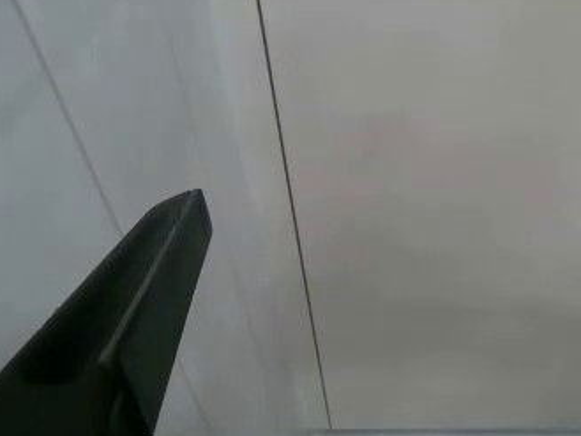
Question: From this vantage point, how far off is the spot at <421, 244>? Reply in plain English.
Answer: Maybe 49.5 centimetres.

Question: which one closer to camera, the spot at <382, 145> or the spot at <255, 225>? Reply in plain English.
Answer: It looks like the spot at <382, 145> is nearer.

Question: How far is the spot at <398, 157> from me, looking through this camera? Reply in plain English.
Answer: 43.2 centimetres.

Question: The spot at <380, 57> and the spot at <354, 338>: which of them is farther from the lens? Reply in plain English.
Answer: The spot at <354, 338>, it's more distant.

